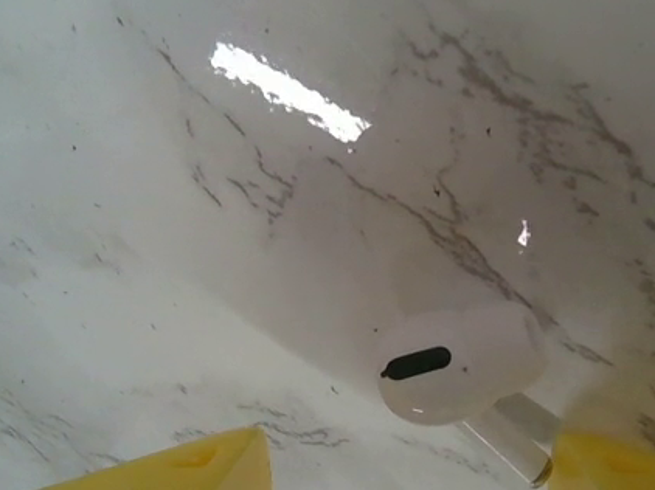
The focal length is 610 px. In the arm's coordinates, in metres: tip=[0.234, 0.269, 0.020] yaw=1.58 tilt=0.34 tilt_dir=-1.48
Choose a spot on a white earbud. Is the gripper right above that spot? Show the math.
White earbud: at (449, 363)
Spot straight below the gripper: (430, 416)
Error right in the image ≈ 0.006 m
Error up in the image ≈ 0.023 m
Image right, in the arm's axes = (cos(yaw), sin(yaw)) = (cos(1.58), sin(1.58)) = (-0.009, 1.000)
Image up, in the arm's axes = (-sin(yaw), cos(yaw)) = (-1.000, -0.009)
Move = error right × image right + error up × image up = 0.006 × (-0.009, 1.000) + 0.023 × (-1.000, -0.009) = (-0.023, 0.006) m
Goal = tip + move = (0.234, 0.269) + (-0.023, 0.006) = (0.211, 0.275) m
Length of the move = √((-0.023)² + 0.006²) = 0.024 m
Lined up (within 0.02 m)? 0.024 ≥ 0.02, so no
